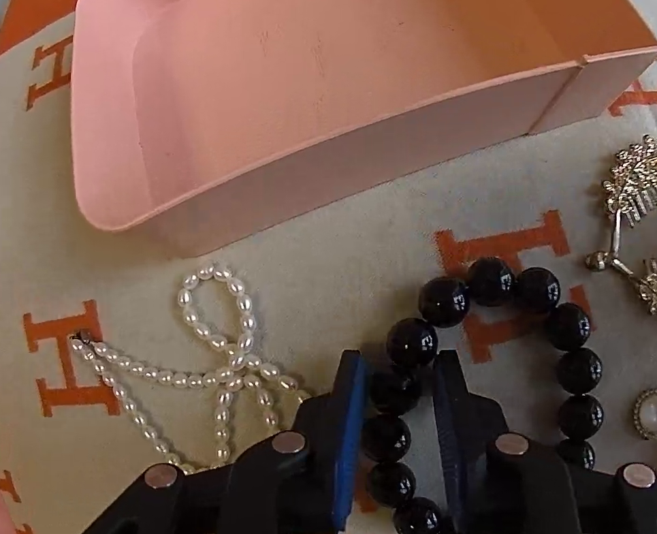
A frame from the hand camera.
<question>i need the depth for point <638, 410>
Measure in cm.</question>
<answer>11.3 cm</answer>
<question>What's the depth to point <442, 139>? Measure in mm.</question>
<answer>115 mm</answer>
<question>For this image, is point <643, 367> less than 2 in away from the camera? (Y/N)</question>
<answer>N</answer>
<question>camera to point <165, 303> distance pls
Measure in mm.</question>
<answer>141 mm</answer>
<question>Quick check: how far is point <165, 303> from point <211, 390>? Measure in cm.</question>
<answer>3.4 cm</answer>
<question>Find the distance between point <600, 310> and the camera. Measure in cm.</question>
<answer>12.1 cm</answer>
